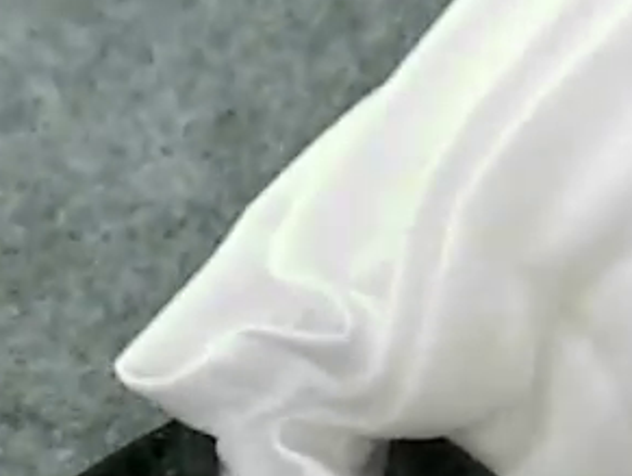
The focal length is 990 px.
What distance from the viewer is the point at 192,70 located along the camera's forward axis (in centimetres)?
10.3

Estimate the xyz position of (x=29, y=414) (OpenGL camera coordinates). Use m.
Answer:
(-0.034, -0.021, -0.115)

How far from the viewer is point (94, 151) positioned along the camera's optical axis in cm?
10.5

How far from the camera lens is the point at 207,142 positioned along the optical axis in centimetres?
10.6

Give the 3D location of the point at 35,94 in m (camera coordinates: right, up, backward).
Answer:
(-0.029, 0.015, -0.102)

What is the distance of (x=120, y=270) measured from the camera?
11.0 cm

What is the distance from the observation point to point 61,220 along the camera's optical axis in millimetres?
107

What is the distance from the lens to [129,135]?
105 mm

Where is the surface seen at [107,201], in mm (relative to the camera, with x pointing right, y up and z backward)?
(-23, 4, -107)

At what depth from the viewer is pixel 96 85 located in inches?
4.05

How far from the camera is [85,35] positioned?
0.331 ft

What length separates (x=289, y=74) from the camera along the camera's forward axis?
0.104m
